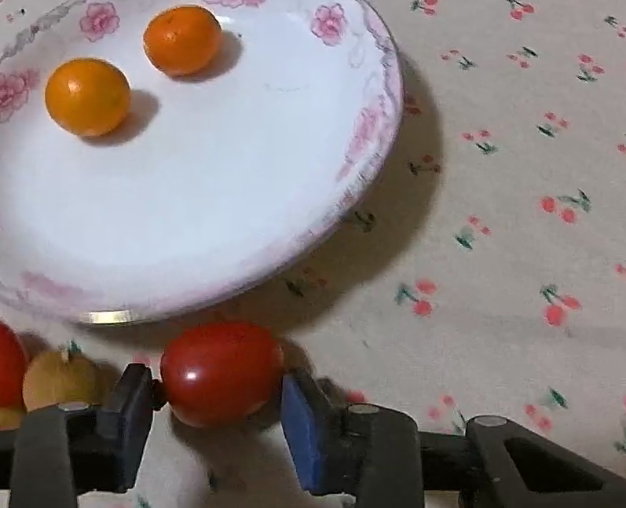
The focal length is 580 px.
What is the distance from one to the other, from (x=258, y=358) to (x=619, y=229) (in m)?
0.14

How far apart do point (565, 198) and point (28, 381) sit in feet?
0.65

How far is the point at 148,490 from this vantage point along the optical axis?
16.8 cm

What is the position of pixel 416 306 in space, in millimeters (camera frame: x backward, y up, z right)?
(-190, -17, 34)

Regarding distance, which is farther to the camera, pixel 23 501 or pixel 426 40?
pixel 426 40

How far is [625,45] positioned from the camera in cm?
23.9

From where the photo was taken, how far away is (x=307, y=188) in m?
0.20

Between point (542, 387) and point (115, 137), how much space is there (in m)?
0.19

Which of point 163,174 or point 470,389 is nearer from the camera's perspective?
point 470,389

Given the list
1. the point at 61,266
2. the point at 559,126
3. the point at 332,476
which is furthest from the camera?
the point at 559,126

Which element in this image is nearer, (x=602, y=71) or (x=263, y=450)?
(x=263, y=450)

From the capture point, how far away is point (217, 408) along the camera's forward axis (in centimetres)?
13.9

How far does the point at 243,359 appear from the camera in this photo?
14.2 cm

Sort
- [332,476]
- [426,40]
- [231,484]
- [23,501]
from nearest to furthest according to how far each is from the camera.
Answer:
[23,501] < [332,476] < [231,484] < [426,40]

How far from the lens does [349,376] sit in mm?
181

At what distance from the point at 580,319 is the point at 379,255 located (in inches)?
2.88

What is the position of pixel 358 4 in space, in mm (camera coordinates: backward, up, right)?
(-219, 99, 21)

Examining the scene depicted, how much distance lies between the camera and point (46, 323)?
20.0cm

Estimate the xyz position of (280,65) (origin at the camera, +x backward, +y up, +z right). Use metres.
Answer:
(-0.242, 0.081, -0.012)

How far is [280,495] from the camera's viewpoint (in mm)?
165

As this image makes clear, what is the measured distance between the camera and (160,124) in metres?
0.24

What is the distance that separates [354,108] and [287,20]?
66 mm

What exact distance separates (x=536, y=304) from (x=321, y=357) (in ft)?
0.24
